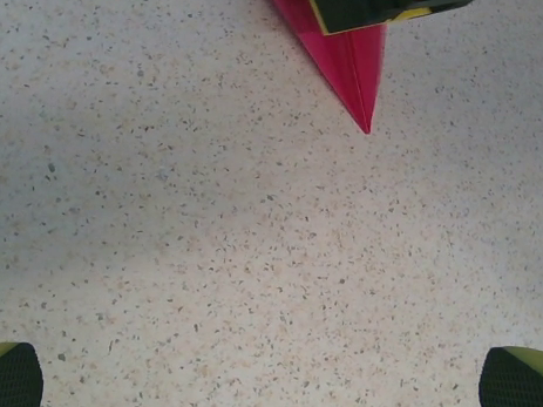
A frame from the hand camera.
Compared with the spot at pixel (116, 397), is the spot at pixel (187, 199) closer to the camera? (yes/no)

No

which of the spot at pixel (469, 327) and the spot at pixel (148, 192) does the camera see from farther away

That's the spot at pixel (469, 327).

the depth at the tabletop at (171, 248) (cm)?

About 27.2 centimeters from the camera.

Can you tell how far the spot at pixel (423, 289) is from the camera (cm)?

I'd estimate 33.5 centimeters.

